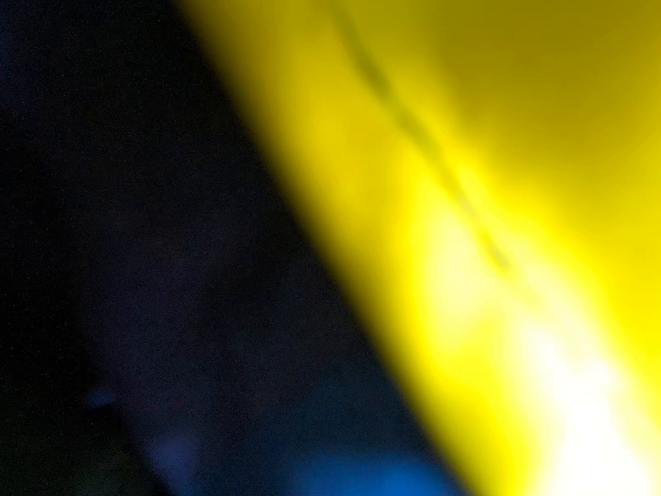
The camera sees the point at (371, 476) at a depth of 6 cm.
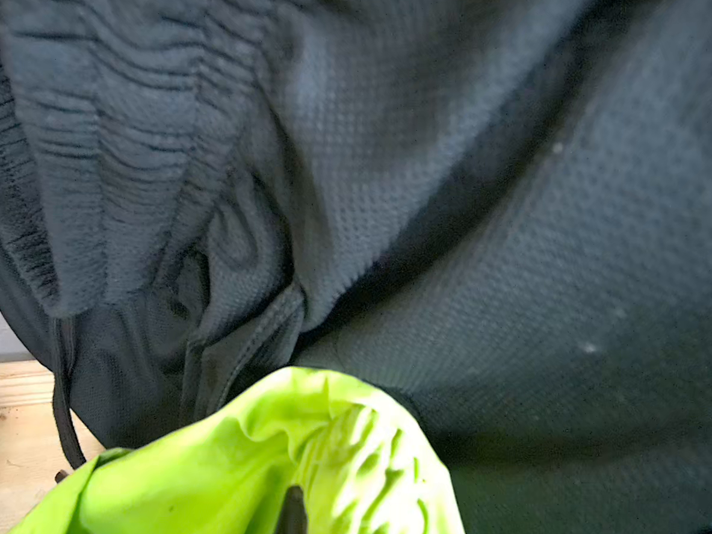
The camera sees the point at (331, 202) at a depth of 8 cm.
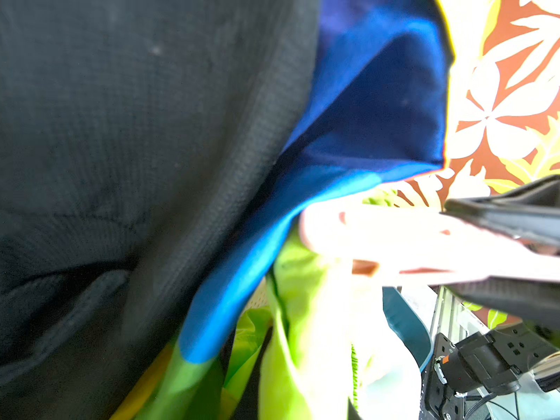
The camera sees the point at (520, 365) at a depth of 36 cm.
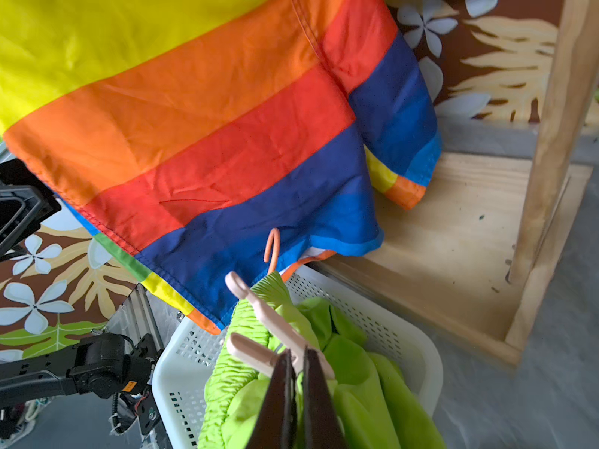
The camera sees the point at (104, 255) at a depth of 66 cm.
